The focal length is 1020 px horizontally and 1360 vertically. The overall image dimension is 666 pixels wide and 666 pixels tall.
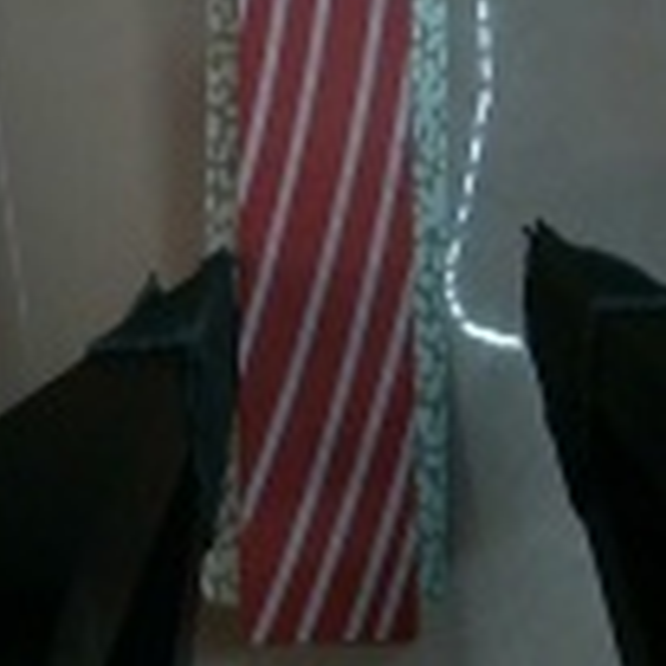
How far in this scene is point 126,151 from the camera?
170 millimetres

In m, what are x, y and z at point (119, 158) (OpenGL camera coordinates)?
(-0.036, 0.022, -0.170)

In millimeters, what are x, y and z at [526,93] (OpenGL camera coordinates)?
(34, 32, -176)

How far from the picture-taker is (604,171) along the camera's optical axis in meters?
0.177

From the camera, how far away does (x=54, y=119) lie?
0.169 metres

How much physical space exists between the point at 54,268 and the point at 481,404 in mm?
74

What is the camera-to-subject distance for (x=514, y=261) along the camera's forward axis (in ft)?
0.577

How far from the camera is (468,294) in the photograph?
0.175 m

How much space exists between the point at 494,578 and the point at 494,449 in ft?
0.053

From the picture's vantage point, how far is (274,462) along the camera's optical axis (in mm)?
146

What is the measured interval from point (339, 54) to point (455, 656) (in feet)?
0.261

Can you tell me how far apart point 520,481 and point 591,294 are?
0.198ft

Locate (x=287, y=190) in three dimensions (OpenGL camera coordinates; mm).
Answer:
(-6, 15, -145)

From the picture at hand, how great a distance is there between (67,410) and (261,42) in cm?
5.9

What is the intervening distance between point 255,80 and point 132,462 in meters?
0.062

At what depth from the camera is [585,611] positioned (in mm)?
178

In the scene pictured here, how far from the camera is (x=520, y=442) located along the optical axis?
17.6cm

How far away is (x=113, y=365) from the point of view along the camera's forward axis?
110mm
